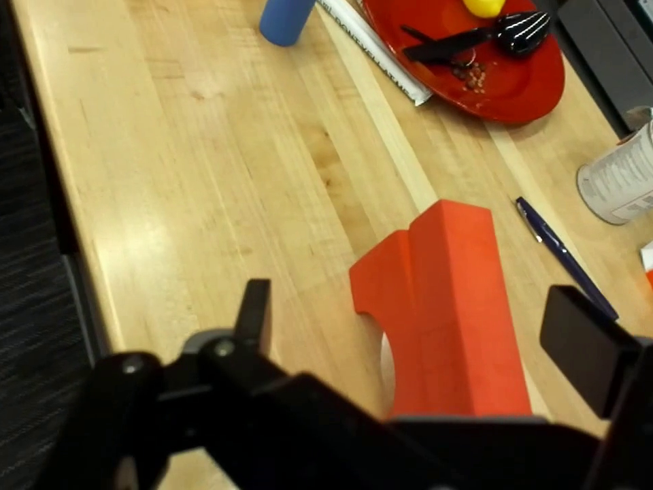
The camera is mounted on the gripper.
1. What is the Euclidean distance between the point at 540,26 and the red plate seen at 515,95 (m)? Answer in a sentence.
The Euclidean distance from the point at 540,26 to the red plate seen at 515,95 measures 0.107 m.
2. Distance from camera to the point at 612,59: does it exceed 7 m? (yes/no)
No
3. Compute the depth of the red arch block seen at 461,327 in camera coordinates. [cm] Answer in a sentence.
The z-distance from the camera to the red arch block seen at 461,327 is 26.2 cm.
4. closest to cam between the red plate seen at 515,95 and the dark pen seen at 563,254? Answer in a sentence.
In this photo, of the red plate seen at 515,95 and the dark pen seen at 563,254, the one closer to the camera is the dark pen.
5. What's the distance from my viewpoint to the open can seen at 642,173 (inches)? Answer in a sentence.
The depth of the open can seen at 642,173 is 18.9 in.
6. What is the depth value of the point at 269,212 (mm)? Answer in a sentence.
Relative to the camera, the point at 269,212 sits at a depth of 384 mm.
